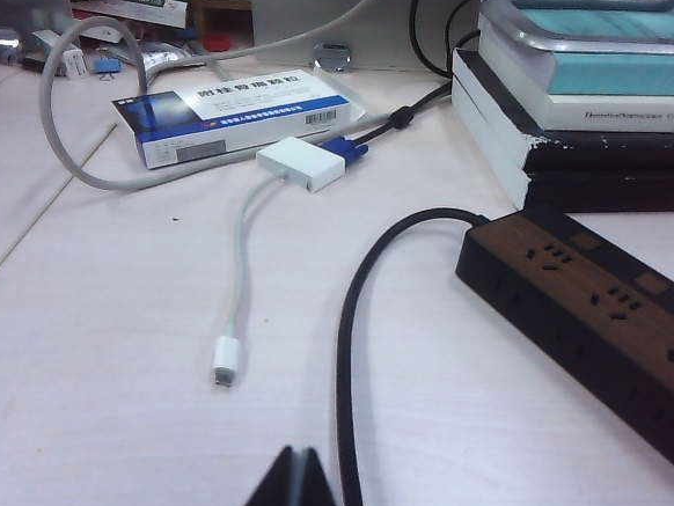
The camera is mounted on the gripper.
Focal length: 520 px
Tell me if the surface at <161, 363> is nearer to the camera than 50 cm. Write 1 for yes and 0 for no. 1
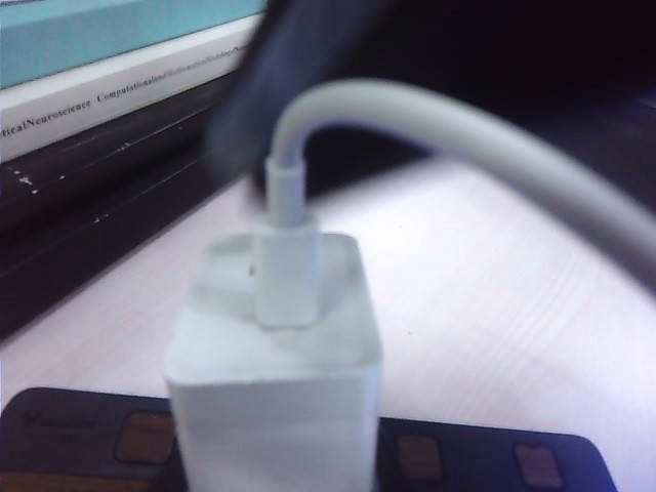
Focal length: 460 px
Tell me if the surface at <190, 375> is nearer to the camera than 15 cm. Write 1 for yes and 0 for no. 1
